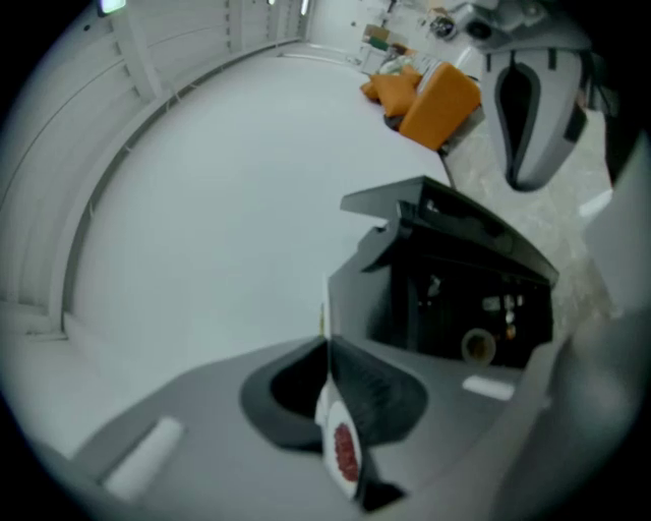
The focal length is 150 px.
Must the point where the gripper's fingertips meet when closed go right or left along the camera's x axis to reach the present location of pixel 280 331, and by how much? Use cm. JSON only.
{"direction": "left", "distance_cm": 16.2}

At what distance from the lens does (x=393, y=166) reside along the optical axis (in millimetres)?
806

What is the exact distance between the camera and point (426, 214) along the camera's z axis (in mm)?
119

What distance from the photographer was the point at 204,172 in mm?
570

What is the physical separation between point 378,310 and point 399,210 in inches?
3.95

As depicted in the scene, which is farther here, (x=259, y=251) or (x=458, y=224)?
(x=259, y=251)

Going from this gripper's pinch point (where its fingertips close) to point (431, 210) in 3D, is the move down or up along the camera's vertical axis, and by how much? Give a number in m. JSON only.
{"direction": "up", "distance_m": 0.097}

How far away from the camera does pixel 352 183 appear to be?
27.51 inches

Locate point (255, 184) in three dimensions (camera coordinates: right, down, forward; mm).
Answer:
(-311, -333, 598)

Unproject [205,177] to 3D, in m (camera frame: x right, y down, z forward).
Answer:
(-0.574, -0.395, 0.565)

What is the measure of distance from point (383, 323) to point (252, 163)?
2.722 ft

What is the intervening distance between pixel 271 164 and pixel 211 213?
35.7cm

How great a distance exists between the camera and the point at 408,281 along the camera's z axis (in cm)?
13.8

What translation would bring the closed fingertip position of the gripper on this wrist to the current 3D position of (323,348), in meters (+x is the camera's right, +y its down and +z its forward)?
(-0.010, 0.009, -0.010)

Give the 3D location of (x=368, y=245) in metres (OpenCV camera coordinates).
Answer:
(0.047, -0.017, 0.168)

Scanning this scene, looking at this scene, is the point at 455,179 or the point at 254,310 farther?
the point at 455,179

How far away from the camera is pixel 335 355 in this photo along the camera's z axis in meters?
0.098

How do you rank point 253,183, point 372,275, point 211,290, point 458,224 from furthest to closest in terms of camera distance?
point 253,183 → point 211,290 → point 372,275 → point 458,224

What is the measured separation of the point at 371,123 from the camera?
915mm

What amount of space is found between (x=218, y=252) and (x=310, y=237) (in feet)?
1.172

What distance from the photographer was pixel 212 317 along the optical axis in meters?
0.436

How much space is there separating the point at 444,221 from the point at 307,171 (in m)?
0.704

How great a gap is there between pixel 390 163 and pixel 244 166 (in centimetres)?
81.7

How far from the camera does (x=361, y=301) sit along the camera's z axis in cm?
20.1

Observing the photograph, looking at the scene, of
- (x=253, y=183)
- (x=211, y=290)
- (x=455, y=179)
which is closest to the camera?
(x=211, y=290)

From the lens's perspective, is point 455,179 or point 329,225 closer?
point 329,225

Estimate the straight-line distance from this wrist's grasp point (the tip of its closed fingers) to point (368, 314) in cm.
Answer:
7.6
